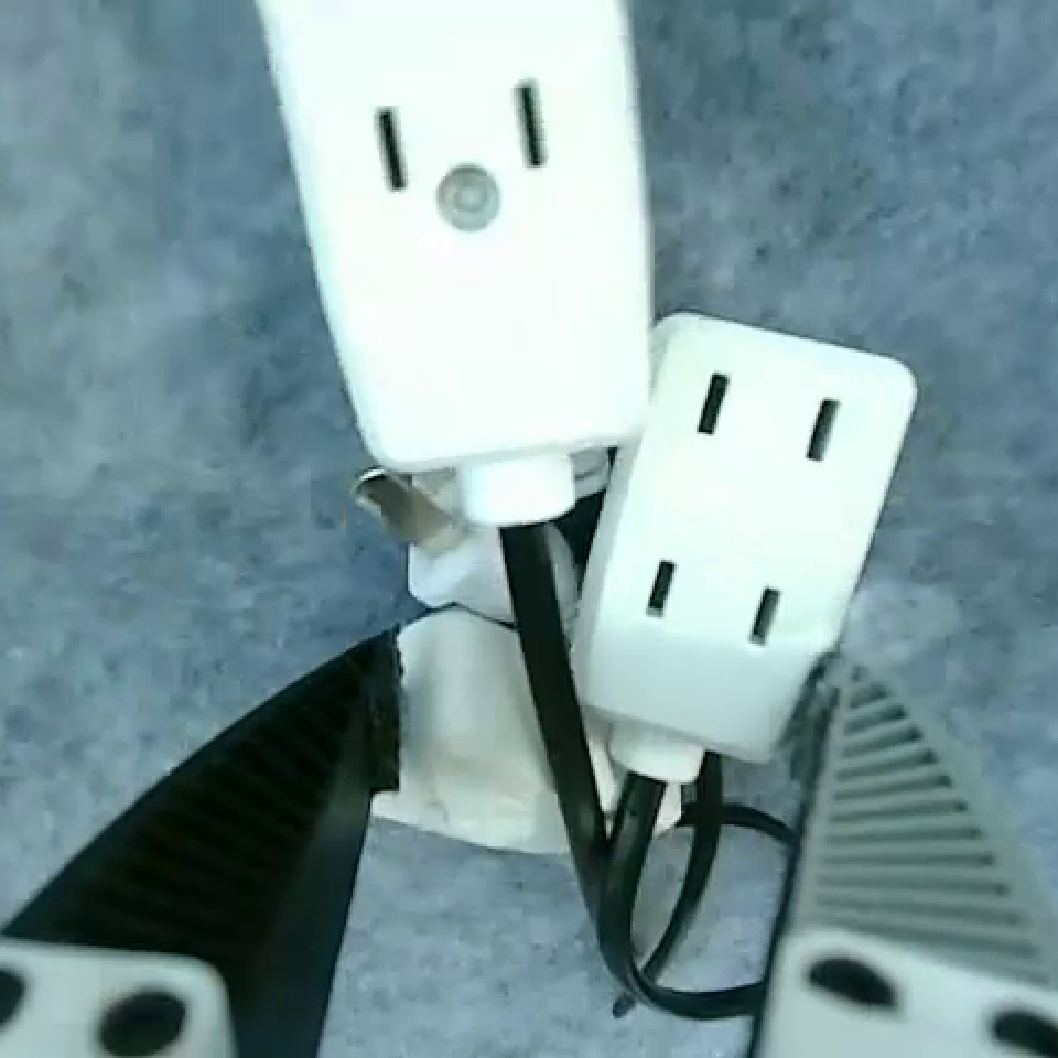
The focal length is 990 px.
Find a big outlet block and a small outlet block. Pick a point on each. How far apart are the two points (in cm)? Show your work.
Big outlet block: pixel (461, 219), depth ~ 8.6 cm
Small outlet block: pixel (739, 530), depth ~ 11.7 cm
Gap across the image ~ 4.3 cm
Depth gap = 11.7 - 8.6 = 3.1 cm
Distance = sqrt(gap across the image**2 + depth gap**2) = sqrt(4.3**2 + 3.1**2) = 5.3 cm
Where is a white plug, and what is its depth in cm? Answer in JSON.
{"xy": [461, 748], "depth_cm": 13.0}
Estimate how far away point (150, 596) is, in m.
0.15
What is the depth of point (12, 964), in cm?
7.5
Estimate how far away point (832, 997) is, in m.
0.07
